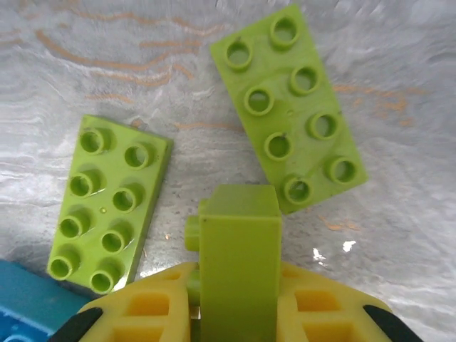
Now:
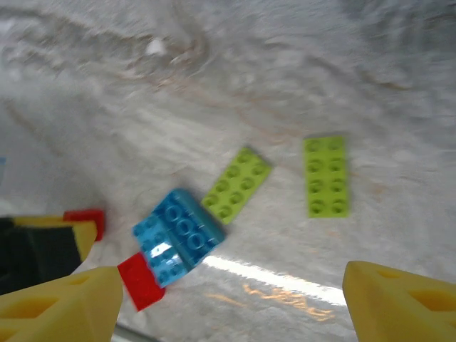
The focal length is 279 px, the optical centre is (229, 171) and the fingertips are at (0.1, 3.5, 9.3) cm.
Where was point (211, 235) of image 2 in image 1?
out of view
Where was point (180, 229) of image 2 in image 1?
out of view
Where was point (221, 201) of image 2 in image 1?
[90, 255]
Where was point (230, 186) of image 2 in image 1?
[95, 213]
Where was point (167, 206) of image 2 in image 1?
out of view
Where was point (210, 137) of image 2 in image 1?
[12, 123]
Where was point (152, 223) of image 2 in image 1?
out of view
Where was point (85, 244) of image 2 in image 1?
out of view
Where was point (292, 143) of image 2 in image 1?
[191, 69]
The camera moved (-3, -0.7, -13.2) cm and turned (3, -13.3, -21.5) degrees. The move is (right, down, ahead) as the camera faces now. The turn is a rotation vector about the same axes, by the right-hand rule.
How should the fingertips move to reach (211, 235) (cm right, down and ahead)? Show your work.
In image 1: out of view, so can't triangulate
Depth by eye: about 23.5 cm
Right of the camera = (x - centre x) * depth / focal length = (211 - 229) * 23.5 / 279 = -1.5 cm
Down from the camera = (y - centre y) * depth / focal length = (235 - 171) * 23.5 / 279 = 5.4 cm
From the fingertips = (right, down, depth) - fingertips = (-1.5, 5.4, 23.5) - (0.1, 3.5, 9.3) = (-1.6, 1.9, 14.2) cm
Between the fingers? no
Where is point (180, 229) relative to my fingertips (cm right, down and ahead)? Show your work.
In image 1: out of view, so can't triangulate
Depth by eye: about 24.6 cm
Right of the camera = (x - centre x) * depth / focal length = (180 - 229) * 24.6 / 279 = -4.3 cm
Down from the camera = (y - centre y) * depth / focal length = (229 - 171) * 24.6 / 279 = 5.1 cm
From the fingertips = (right, down, depth) - fingertips = (-4.3, 5.1, 24.6) - (0.1, 3.5, 9.3) = (-4.4, 1.6, 15.3) cm
Between the fingers? no
